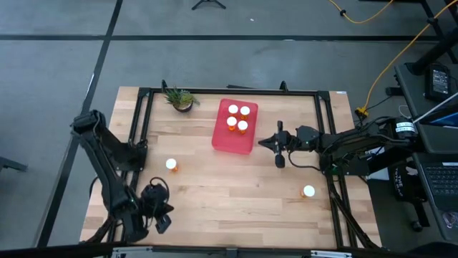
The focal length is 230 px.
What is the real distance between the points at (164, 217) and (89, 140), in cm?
32.8
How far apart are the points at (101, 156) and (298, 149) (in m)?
0.678
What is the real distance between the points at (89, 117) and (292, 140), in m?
0.701
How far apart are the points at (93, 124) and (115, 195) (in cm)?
22.5
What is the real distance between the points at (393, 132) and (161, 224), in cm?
78.8
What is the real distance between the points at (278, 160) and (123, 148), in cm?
59.9
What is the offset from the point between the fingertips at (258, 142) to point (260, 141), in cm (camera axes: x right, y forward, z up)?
0.8, -0.7, 0.6
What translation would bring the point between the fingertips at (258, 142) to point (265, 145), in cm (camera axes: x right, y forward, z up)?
2.7, -1.9, -1.0
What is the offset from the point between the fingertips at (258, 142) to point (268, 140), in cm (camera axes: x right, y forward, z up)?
3.6, -1.8, 1.0
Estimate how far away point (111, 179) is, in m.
0.642
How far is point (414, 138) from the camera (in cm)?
68.2
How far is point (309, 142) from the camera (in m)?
0.816
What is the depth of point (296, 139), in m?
0.886
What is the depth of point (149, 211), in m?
0.741
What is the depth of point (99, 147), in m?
0.644
